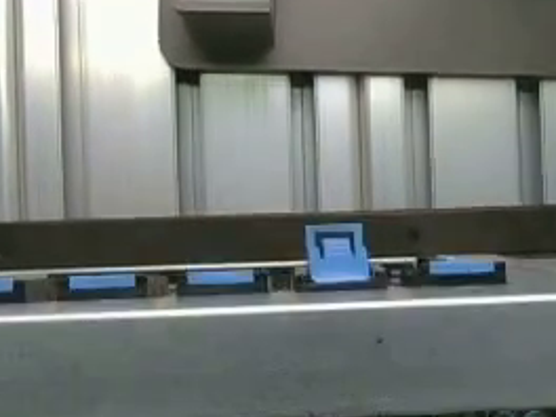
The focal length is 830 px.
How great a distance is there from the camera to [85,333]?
4.74 inches

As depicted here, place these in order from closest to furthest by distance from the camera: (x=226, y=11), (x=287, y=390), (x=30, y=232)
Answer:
(x=287, y=390) < (x=226, y=11) < (x=30, y=232)

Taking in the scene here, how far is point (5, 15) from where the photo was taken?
292 mm

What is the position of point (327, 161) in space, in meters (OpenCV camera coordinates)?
(0.017, -0.016, 0.289)

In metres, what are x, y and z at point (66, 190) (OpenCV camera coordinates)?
(-0.072, -0.006, 0.289)

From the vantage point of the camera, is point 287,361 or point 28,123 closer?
point 287,361

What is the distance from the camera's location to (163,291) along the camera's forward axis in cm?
14.2

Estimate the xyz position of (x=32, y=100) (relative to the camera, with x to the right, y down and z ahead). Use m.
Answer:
(-0.084, -0.037, 0.291)

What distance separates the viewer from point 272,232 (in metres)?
0.273

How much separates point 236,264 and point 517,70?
11.8 centimetres

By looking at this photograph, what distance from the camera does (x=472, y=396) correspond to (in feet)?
0.390

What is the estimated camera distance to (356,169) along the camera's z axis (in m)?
0.289

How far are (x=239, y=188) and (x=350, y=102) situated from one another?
1.94 inches

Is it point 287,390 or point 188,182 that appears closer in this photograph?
point 287,390

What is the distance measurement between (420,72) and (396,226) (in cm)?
5.6

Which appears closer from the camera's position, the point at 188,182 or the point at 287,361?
the point at 287,361

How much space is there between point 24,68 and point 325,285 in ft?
0.613

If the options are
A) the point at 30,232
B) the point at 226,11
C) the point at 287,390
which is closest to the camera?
the point at 287,390

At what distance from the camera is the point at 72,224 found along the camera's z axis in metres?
0.275

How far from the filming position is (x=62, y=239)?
0.901ft

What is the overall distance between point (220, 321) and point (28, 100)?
7.66 inches

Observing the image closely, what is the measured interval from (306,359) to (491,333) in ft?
0.089

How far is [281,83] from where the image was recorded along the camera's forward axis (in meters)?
0.291
